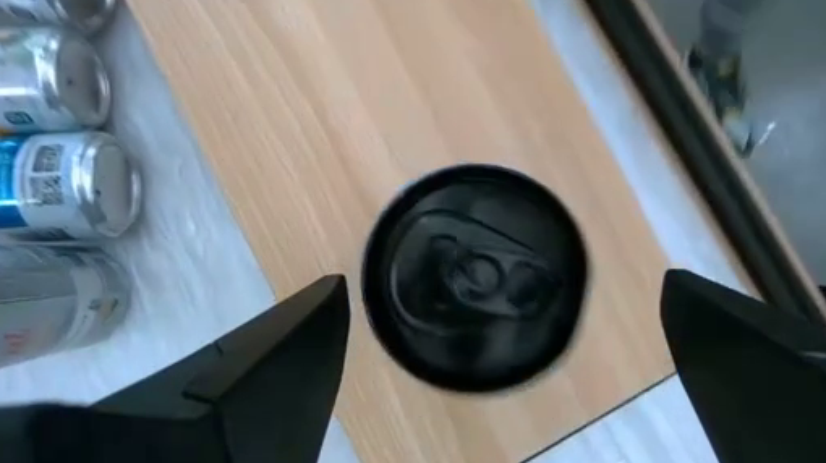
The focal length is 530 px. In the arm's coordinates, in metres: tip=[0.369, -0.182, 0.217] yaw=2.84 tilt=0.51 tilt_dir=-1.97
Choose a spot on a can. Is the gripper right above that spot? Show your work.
Can: pixel (33, 300)
Going straight down, the gripper lands at: (495, 303)
Offset right in the picture ≈ -0.189 m
Offset up in the picture ≈ -0.002 m
Picture right, in the arm's axes = (cos(yaw), sin(yaw)) = (cos(2.84), sin(2.84)) = (-0.955, 0.297)
Picture up, in the arm's axes = (-sin(yaw), cos(yaw)) = (-0.297, -0.955)
Move = offset right × picture right + offset up × picture up = -0.189 × (-0.955, 0.297) + (-0.002) × (-0.297, -0.955) = (0.181, -0.054) m
Goal = tip + move = (0.369, -0.182) + (0.181, -0.054) = (0.550, -0.236) m
Distance to move = √(0.181² + (-0.054)²) = 0.189 m
Lined up (within 0.02 m)? 0.189 ≥ 0.02, so no
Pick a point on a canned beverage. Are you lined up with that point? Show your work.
Canned beverage: pixel (44, 186)
Going straight down, the gripper lands at: (495, 303)
Offset right in the picture ≈ -0.204 m
Offset up in the picture ≈ 0.052 m
Picture right, in the arm's axes = (cos(yaw), sin(yaw)) = (cos(2.84), sin(2.84)) = (-0.955, 0.297)
Picture up, in the arm's axes = (-sin(yaw), cos(yaw)) = (-0.297, -0.955)
Move = offset right × picture right + offset up × picture up = -0.204 × (-0.955, 0.297) + 0.052 × (-0.297, -0.955) = (0.179, -0.110) m
Goal = tip + move = (0.369, -0.182) + (0.179, -0.110) = (0.548, -0.292) m
Distance to move = √(0.179² + (-0.110)²) = 0.210 m
Lined up (within 0.02 m)? 0.210 ≥ 0.02, so no
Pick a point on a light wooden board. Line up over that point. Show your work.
Light wooden board: pixel (353, 54)
Going straight down, the gripper lands at: (495, 303)
Offset right in the picture ≈ -0.058 m
Offset up in the picture ≈ 0.130 m
Picture right, in the arm's axes = (cos(yaw), sin(yaw)) = (cos(2.84), sin(2.84)) = (-0.955, 0.297)
Picture up, in the arm's axes = (-sin(yaw), cos(yaw)) = (-0.297, -0.955)
Move = offset right × picture right + offset up × picture up = -0.058 × (-0.955, 0.297) + 0.130 × (-0.297, -0.955) = (0.017, -0.141) m
Goal = tip + move = (0.369, -0.182) + (0.017, -0.141) = (0.386, -0.323) m
Distance to move = √(0.017² + (-0.141)²) = 0.142 m
Lined up before the move (within 0.02 m)? 0.142 ≥ 0.02, so no
